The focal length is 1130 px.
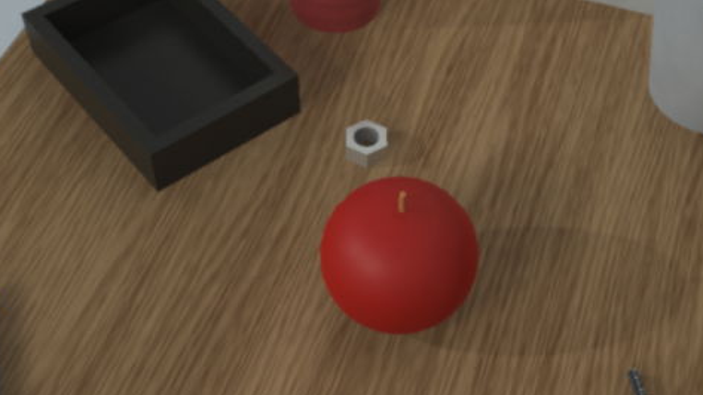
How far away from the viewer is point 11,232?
0.52 meters

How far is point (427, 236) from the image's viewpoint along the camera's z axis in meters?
0.44

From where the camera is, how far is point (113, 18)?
599 mm

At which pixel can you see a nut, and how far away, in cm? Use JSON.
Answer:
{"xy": [370, 135], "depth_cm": 54.8}

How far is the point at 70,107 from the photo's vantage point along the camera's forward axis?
56.6cm

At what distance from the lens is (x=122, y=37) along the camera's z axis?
0.59m
